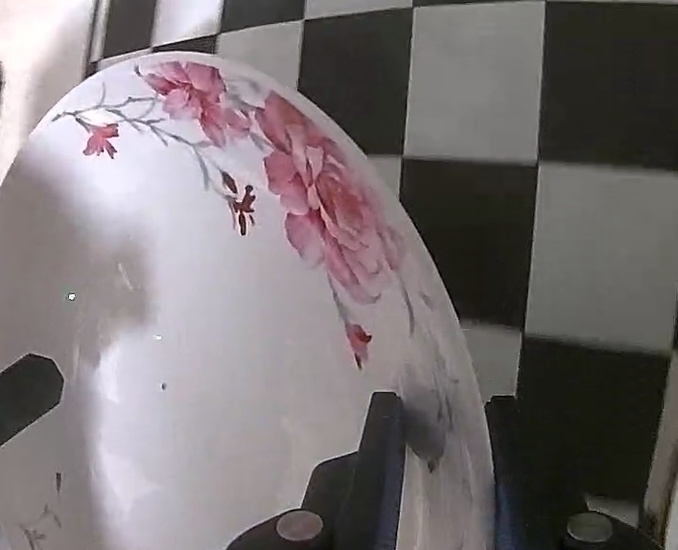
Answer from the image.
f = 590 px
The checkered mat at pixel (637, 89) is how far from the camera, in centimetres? 12.9 centimetres.
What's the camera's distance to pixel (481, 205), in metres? It's 0.154 metres away.
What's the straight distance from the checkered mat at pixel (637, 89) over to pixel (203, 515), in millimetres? About 182 millimetres apart.
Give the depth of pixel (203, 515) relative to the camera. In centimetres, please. Roughly 18.2 centimetres.
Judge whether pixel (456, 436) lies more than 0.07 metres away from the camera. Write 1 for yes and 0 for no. 1
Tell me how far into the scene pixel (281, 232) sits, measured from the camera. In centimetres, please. Close to 15.1 centimetres.
